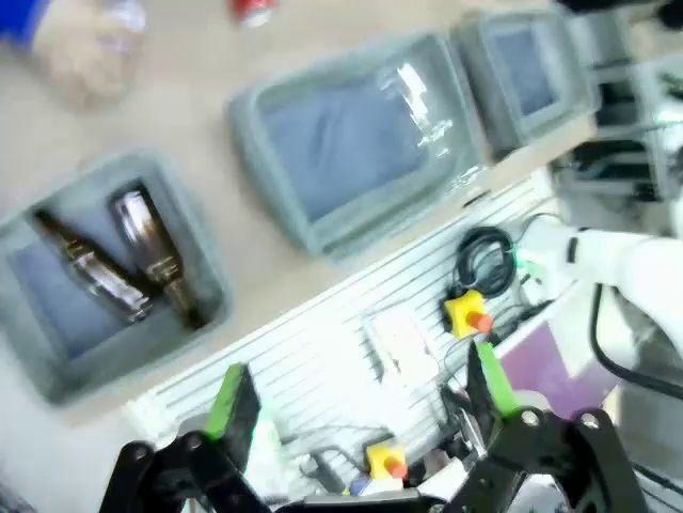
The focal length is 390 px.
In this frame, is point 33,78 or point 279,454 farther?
point 279,454

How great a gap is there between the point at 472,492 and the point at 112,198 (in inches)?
18.57

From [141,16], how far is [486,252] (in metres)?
0.77

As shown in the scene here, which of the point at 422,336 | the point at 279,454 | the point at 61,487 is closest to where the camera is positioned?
the point at 279,454

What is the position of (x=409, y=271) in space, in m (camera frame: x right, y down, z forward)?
(0.133, 0.020, 0.762)

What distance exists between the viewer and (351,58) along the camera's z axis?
0.39 m

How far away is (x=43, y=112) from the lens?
1.161 feet

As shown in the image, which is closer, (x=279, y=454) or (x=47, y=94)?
(x=47, y=94)

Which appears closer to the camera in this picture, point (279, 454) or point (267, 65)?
point (267, 65)

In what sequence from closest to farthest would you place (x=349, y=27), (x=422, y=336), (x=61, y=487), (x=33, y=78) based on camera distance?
(x=33, y=78)
(x=349, y=27)
(x=422, y=336)
(x=61, y=487)

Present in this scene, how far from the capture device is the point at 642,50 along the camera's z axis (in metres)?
1.21

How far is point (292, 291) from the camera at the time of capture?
0.53m

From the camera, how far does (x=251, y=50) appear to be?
448mm

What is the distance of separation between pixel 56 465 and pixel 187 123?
1.51 metres

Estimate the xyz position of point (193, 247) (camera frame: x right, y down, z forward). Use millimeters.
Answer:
(-178, -18, 441)

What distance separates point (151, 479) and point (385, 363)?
640 mm

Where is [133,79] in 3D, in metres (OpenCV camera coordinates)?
(-0.259, -0.227, 0.396)

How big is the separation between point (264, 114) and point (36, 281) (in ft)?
1.20

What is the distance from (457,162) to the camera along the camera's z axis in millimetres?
554

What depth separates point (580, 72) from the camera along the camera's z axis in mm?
610

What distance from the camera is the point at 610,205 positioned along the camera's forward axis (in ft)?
6.51

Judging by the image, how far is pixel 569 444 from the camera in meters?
0.09

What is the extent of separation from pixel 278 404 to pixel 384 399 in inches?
9.07
